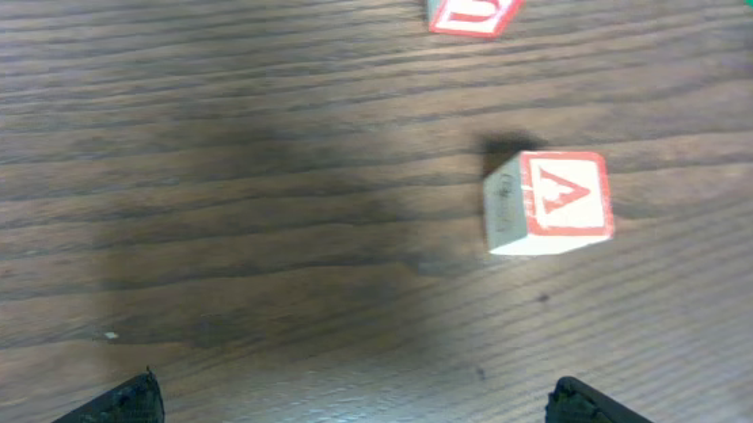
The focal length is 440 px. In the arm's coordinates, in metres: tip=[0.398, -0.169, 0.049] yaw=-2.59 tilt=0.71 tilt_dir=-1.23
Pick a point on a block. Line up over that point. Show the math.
Block: pixel (547, 189)
Where the gripper would land: (323, 380)
Gap right in the picture ≈ 0.067 m
Gap up in the picture ≈ 0.062 m
Picture right, in the arm's axes = (cos(yaw), sin(yaw)) = (cos(-2.59), sin(-2.59)) = (-0.852, -0.524)
Picture up, in the arm's axes = (-sin(yaw), cos(yaw)) = (0.524, -0.852)
Move = gap right × picture right + gap up × picture up = 0.067 × (-0.852, -0.524) + 0.062 × (0.524, -0.852) = (-0.025, -0.088) m
Goal = tip + move = (0.398, -0.169) + (-0.025, -0.088) = (0.373, -0.257) m
Distance to move = √((-0.025)² + (-0.088)²) = 0.091 m
Lined up before the move (within 0.02 m)? 0.091 ≥ 0.02, so no
